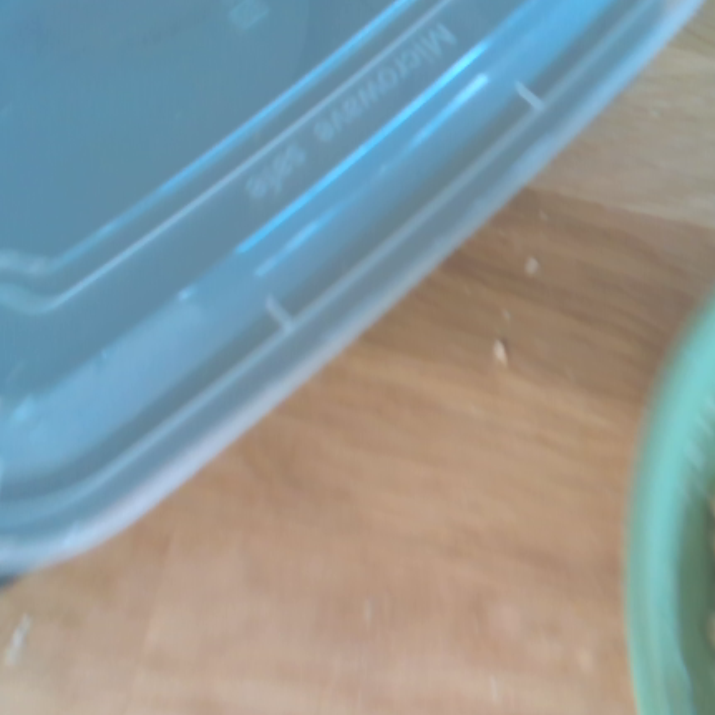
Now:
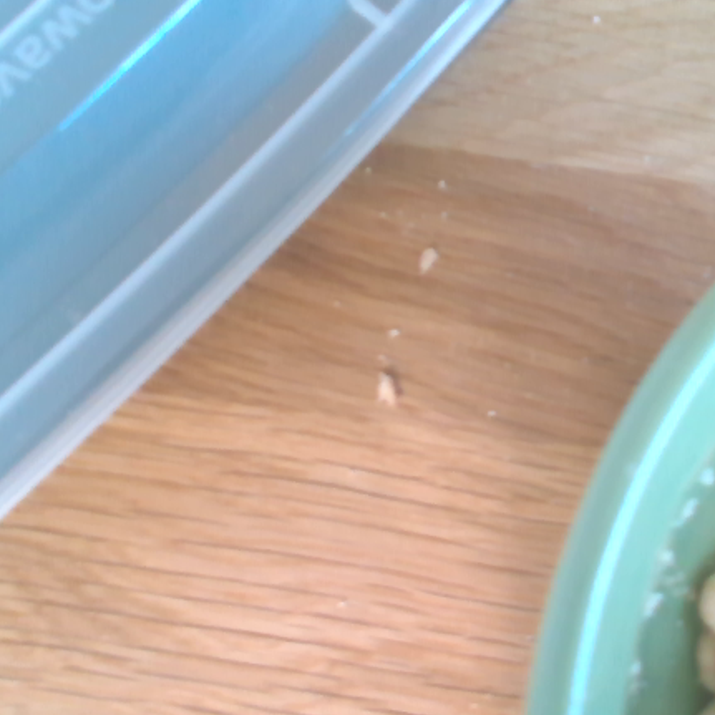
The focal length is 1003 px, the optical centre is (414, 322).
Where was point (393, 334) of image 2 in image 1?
[506, 315]
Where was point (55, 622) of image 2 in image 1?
[269, 492]
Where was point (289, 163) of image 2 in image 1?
[488, 184]
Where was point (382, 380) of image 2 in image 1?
[497, 345]
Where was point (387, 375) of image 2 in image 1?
[500, 343]
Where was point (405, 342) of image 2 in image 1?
[513, 321]
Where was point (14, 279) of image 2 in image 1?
[331, 238]
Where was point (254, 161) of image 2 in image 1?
[468, 181]
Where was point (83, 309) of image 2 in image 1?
[367, 260]
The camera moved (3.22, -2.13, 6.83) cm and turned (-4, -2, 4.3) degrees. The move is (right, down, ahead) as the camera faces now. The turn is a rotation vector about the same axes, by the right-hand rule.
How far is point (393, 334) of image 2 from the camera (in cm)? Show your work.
Match in image 1: (506, 315)
Lens distortion: small
With the camera's turn undone = (506, 315) rotated by (4, 2, -4.3) degrees = (538, 236)
Disparity in x = 538 - 393 = 145 px
Pixels from centre = 538 - 414 = 124 px
Depth = (focal length * move right - pixels from centre * move ahead) / disparity = (1003 * 3.22 - 124 * 6.83) / 145 = (3229.66 - 846.92) / 145 = 2382.74 / 145 = 16.4 cm
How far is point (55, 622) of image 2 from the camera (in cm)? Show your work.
Match in image 1: (269, 492)
Lens distortion: small
With the camera's turn undone = (269, 492) rotated by (4, 2, -4.3) degrees = (316, 429)
Disparity in x = 316 - 55 = 261 px
Pixels from centre = 316 - 414 = -98 px
Depth = (focal length * move right - pixels from centre * move ahead) / disparity = (1003 * 3.22 - (-98) * 6.83) / 261 = (3229.66 - (-669.34)) / 261 = 3899 / 261 = 14.9 cm
